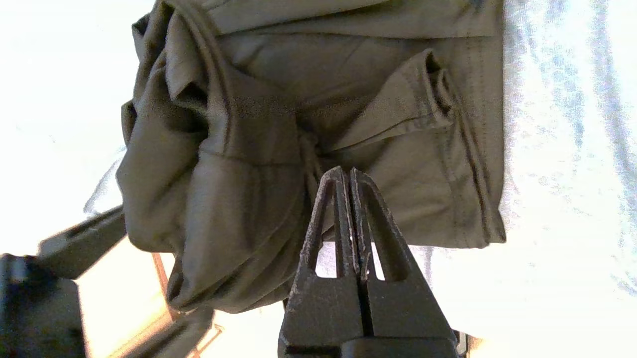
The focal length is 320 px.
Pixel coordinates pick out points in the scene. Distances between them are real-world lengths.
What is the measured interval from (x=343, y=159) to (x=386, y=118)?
51mm

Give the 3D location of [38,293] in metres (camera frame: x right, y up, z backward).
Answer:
(-0.183, -0.073, -0.207)

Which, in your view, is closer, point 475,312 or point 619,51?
point 619,51

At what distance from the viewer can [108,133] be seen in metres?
0.399

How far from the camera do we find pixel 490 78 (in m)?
0.189

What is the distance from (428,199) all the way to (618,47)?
0.129 metres

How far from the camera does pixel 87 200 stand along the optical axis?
1.607 feet

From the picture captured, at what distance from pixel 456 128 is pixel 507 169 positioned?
0.151 feet

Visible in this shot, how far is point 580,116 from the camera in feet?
0.597

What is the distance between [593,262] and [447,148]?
121 millimetres

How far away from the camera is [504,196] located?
21.6 centimetres

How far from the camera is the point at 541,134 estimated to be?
0.636 feet

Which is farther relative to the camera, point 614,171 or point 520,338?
point 520,338

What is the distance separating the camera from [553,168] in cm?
19.7

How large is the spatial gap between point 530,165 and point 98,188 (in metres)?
0.519

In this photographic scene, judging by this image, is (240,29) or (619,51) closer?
(619,51)

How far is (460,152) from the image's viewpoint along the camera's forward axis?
20.5cm

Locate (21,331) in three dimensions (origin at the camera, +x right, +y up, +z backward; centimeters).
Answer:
(-17.9, -9.0, -19.2)

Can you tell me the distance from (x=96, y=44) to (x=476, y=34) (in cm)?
38.9

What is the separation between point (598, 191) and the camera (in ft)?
0.627

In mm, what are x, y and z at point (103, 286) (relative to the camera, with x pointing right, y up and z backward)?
(-956, -466, -1405)
